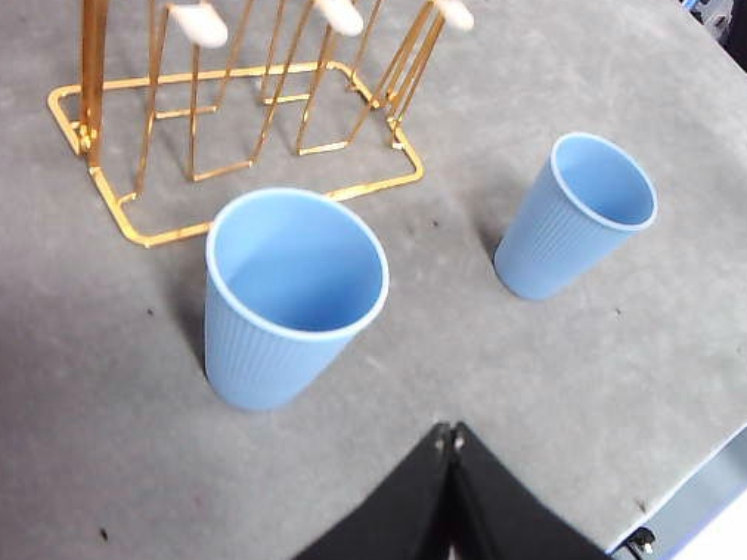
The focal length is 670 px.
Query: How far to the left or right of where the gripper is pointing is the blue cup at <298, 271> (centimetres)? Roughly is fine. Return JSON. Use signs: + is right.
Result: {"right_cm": -8}
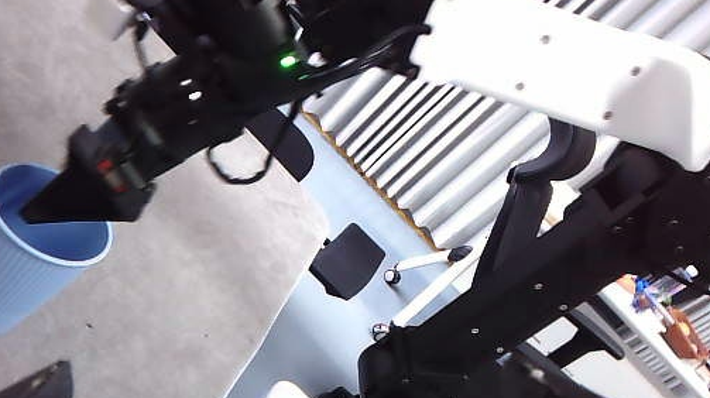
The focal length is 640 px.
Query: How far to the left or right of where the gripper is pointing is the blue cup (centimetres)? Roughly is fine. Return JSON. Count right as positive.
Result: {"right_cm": -17}
